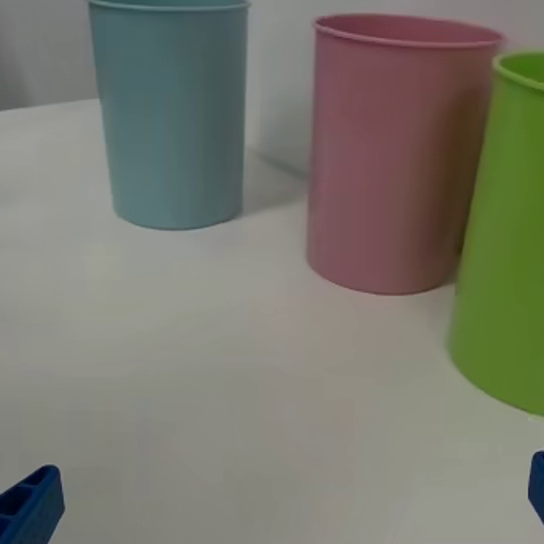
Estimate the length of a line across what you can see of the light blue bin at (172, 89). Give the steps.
Real span: about 14.4 cm
Edge pixels: (102, 109), (244, 109)
Apparent span = 244 - 102 = 142 px
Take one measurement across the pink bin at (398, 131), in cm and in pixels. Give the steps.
Real span: about 26.6 cm
Edge pixels: (399, 294), (409, 15)
Apparent span = sqrt((409 - 399)^2 + (294 - 15)^2) = 279 px
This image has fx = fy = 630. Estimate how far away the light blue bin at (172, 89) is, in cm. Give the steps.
Depth = focal length * real span / apparent span = 630 * 14.4 / 142 = 63.9 cm
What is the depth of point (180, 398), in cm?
44.0
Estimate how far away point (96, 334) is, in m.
0.500
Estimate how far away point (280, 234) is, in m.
0.678
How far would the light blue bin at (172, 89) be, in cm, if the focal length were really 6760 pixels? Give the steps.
Depth = focal length * real span / apparent span = 6760 * 14.4 / 142 = 685.5 cm
